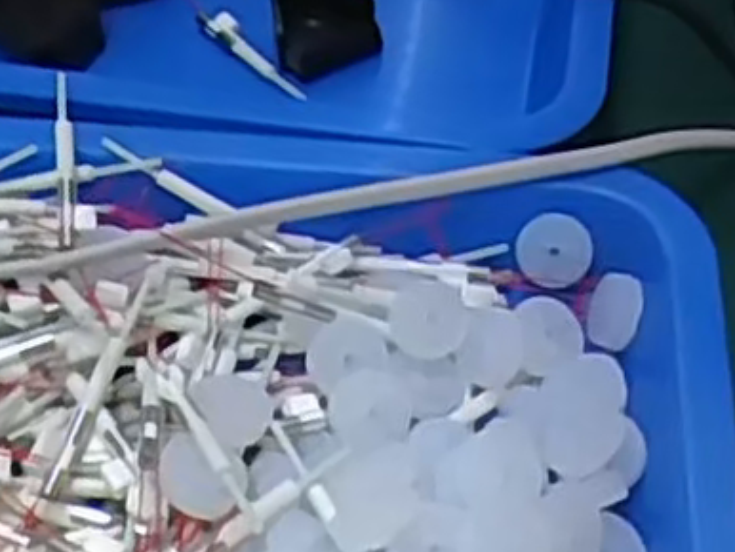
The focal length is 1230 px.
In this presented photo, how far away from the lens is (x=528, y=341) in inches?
13.11

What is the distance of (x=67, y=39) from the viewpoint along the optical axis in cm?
43.5

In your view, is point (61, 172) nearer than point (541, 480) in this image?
No

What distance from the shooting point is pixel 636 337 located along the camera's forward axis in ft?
1.122

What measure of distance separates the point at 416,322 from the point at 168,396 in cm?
7.0

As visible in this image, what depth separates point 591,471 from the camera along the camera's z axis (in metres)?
0.300

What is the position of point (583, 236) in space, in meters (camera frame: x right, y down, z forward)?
(0.061, -0.011, 0.355)

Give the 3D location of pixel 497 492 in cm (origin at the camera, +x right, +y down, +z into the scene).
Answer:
(3.0, 5.0, 29.5)

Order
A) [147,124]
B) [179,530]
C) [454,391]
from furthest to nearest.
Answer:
[147,124] > [454,391] > [179,530]

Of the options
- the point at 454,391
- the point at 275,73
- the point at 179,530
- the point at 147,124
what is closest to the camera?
the point at 179,530

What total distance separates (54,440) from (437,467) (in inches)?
3.77

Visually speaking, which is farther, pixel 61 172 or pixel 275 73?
pixel 275 73

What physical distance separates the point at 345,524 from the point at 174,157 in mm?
128

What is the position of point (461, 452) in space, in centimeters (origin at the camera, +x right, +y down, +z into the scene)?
(2.3, 4.2, 30.5)

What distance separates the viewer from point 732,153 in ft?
1.286

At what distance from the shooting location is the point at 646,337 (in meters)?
0.341

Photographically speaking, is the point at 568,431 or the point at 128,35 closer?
the point at 568,431

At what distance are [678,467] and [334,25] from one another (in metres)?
0.208

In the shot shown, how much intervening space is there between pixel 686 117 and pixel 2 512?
260mm

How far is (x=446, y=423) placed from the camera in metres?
0.315

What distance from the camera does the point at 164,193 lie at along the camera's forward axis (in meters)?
0.359

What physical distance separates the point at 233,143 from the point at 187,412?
4.00 inches

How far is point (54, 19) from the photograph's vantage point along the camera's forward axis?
0.433m
